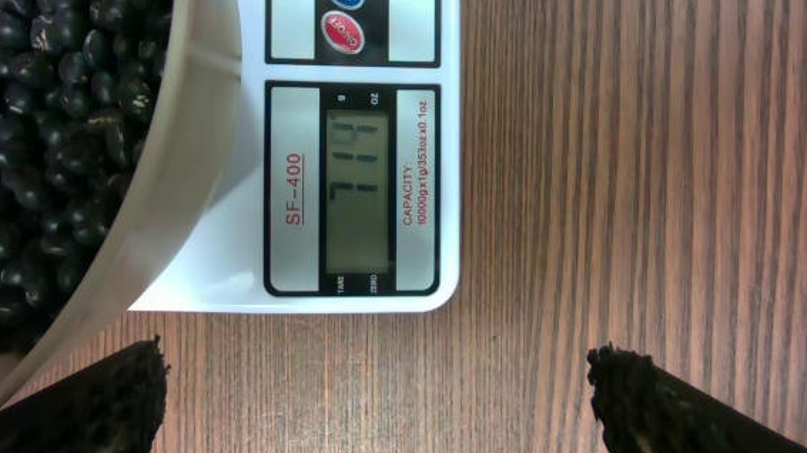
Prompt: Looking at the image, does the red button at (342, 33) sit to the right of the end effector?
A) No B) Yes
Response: A) No

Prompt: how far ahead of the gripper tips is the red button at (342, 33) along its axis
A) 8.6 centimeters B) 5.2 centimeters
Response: A) 8.6 centimeters

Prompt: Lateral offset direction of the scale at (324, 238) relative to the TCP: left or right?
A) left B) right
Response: A) left

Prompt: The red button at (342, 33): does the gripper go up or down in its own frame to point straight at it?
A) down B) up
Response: B) up

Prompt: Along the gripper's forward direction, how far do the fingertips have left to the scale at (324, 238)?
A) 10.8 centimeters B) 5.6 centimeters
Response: B) 5.6 centimeters

